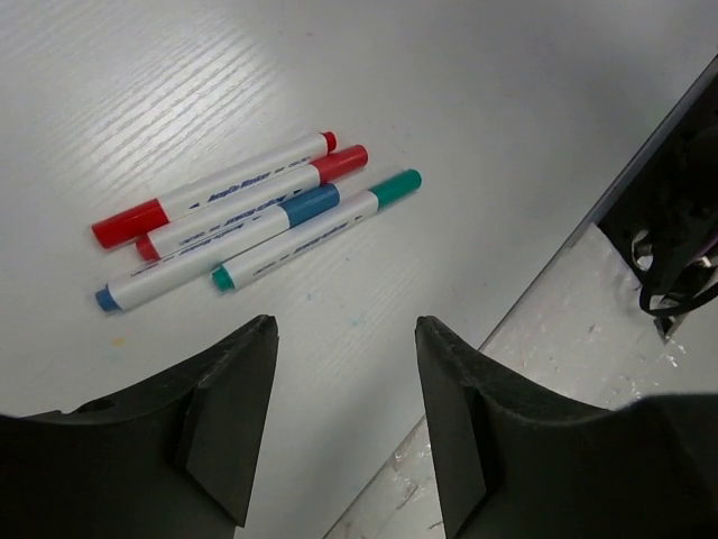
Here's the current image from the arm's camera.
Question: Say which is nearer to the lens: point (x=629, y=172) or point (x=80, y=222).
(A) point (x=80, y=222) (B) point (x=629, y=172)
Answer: A

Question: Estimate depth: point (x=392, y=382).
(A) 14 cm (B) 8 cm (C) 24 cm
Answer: C

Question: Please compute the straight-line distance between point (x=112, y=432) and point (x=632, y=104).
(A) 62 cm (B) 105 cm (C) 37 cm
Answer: C

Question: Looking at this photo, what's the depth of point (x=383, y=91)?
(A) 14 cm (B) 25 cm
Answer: B

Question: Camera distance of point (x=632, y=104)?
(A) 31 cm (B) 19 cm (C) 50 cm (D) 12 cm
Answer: A

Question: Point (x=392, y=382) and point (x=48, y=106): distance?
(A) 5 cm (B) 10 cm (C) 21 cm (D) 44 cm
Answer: C

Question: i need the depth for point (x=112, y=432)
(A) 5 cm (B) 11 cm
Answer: A

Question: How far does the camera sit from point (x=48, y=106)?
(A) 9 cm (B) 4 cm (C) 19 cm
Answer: C

